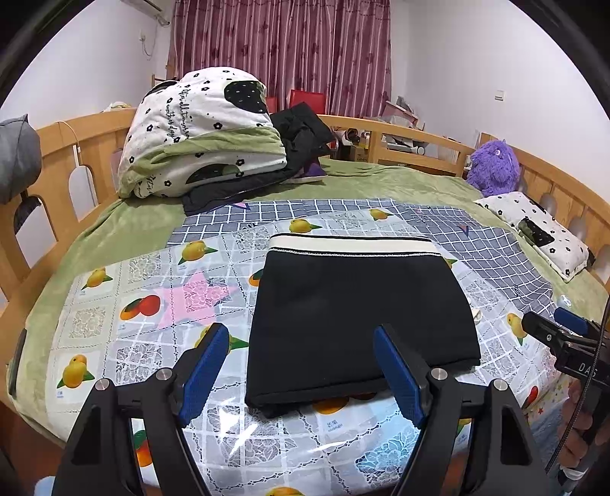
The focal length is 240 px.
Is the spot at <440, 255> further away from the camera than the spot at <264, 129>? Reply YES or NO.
NO

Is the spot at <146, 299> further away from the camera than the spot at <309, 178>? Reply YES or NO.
NO

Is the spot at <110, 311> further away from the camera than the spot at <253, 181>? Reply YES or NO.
NO

